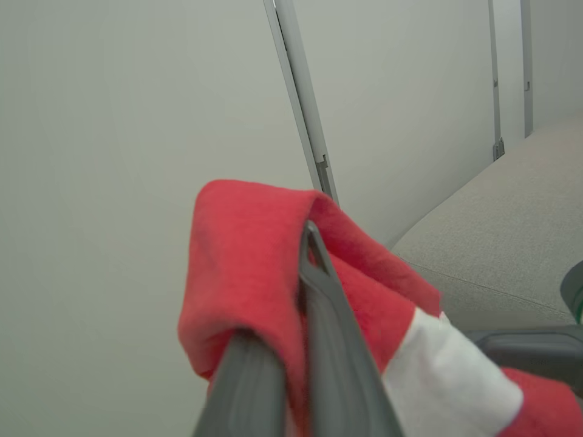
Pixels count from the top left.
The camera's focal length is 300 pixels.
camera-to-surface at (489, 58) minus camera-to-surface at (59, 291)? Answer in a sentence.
The extra depth of the surface at (489, 58) over the surface at (59, 291) is 32 inches.
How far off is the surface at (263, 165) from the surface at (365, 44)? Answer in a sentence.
The segment joining the surface at (365, 44) and the surface at (263, 165) has a length of 18 inches.
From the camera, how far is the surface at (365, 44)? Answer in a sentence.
By my estimate, the surface at (365, 44) is 31 inches from the camera.
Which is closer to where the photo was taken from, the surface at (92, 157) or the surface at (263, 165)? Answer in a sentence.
Of the surface at (92, 157) and the surface at (263, 165), the shallower in depth is the surface at (92, 157).
